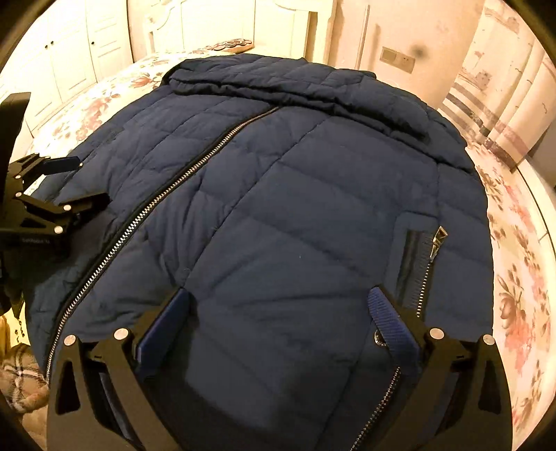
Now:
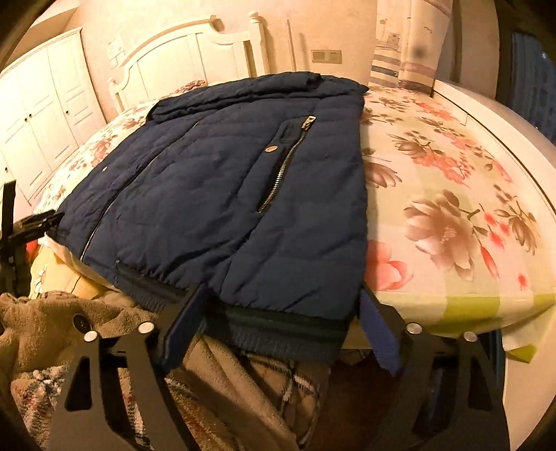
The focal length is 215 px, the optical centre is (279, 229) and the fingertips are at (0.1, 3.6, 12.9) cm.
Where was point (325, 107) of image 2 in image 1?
[453, 204]
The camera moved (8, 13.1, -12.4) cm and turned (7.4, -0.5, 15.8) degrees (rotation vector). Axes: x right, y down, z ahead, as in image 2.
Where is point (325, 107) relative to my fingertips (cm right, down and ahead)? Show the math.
Match in image 1: (453, 204)
Lens distortion: too large to triangulate
Depth by eye ~ 27.2 cm
Right of the camera ~ 6.7 cm
Down from the camera ~ -17.9 cm
Offset = (right, down, depth) - fingertips = (6.7, -17.9, 27.2) - (0.1, 3.6, 12.9) = (6.6, -21.5, 14.3) cm
Would the fingertips close on that exact spot? no
